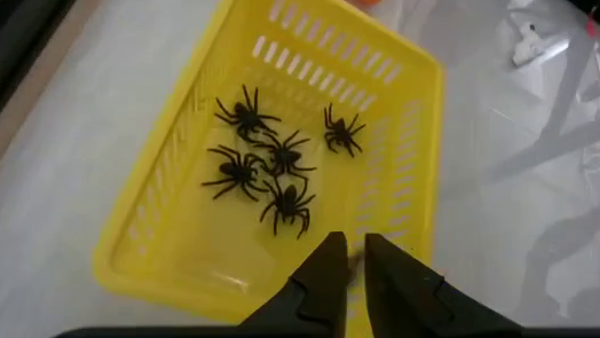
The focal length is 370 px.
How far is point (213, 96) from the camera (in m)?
0.18
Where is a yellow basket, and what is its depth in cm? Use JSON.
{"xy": [331, 32], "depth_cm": 18.8}
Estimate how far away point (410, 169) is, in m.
0.18
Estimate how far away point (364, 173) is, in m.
0.21
